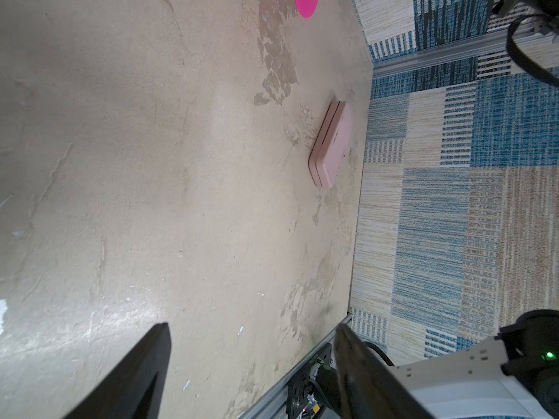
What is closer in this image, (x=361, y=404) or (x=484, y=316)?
(x=361, y=404)

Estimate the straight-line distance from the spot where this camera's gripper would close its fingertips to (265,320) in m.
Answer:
0.254

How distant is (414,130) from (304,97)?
0.495 m

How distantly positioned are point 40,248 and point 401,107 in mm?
857

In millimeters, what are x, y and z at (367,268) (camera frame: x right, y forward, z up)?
(262, 764, -170)

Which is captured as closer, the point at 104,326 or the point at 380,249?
the point at 104,326

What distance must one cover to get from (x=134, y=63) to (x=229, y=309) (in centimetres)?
23.4

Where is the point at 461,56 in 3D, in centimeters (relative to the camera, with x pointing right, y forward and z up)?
(47.8, 67.7, 38.3)

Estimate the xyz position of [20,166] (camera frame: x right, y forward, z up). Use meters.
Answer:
(-0.137, 0.108, 0.021)

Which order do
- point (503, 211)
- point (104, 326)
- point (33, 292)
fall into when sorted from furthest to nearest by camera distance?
point (503, 211)
point (104, 326)
point (33, 292)

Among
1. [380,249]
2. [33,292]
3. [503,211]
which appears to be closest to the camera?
[33,292]

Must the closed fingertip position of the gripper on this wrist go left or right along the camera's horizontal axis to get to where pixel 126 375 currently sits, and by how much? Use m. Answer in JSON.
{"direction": "left", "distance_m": 0.033}

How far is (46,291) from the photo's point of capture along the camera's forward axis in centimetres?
12.2

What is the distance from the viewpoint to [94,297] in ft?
0.471

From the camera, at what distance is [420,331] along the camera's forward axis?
687 mm

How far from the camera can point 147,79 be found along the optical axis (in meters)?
0.161

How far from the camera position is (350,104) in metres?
0.581

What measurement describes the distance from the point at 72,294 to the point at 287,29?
0.362 m

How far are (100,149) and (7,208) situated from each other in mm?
55

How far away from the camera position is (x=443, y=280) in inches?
26.38

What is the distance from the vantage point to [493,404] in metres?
0.306

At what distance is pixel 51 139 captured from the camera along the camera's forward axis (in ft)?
0.385

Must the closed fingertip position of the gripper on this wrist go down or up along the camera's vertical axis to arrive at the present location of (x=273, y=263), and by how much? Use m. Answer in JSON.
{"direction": "down", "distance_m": 0.023}

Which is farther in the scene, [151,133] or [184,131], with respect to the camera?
[184,131]

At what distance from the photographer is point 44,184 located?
0.384 feet

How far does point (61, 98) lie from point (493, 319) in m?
0.851

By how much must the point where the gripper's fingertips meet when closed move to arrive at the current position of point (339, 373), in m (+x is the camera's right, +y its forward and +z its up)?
(0.034, 0.003, -0.013)
